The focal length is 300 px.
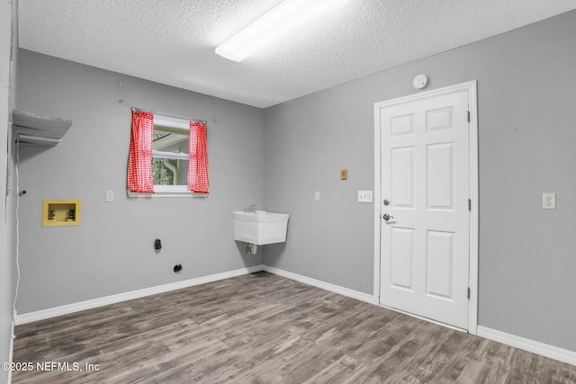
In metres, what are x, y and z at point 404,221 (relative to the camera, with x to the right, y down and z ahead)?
(1.18, 0.30, 3.03)

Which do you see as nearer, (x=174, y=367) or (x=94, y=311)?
(x=174, y=367)

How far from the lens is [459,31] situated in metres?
2.43

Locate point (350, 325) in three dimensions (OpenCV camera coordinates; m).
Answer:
(0.57, 1.22, 2.71)

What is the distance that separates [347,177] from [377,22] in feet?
5.50

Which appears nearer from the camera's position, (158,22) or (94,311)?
(158,22)

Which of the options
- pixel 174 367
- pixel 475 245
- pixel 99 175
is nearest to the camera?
pixel 174 367

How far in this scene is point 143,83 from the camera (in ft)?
11.3

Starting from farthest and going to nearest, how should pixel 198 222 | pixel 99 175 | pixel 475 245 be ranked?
1. pixel 198 222
2. pixel 99 175
3. pixel 475 245

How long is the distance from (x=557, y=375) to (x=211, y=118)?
415cm

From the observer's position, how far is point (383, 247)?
10.5 ft

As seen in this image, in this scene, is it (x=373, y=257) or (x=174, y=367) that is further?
(x=373, y=257)

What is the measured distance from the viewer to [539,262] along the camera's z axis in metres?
2.26

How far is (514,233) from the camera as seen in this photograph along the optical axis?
93.4 inches

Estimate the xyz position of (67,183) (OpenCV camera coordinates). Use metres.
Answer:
(-2.17, -0.08, 2.93)

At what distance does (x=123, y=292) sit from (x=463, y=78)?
13.2 feet

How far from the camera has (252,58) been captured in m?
2.93

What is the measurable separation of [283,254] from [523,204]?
9.38 feet

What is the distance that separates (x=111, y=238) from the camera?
3.20 m

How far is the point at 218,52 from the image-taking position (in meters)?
2.71

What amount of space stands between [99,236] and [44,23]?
195 cm

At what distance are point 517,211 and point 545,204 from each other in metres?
0.18

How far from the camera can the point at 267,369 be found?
2041 mm
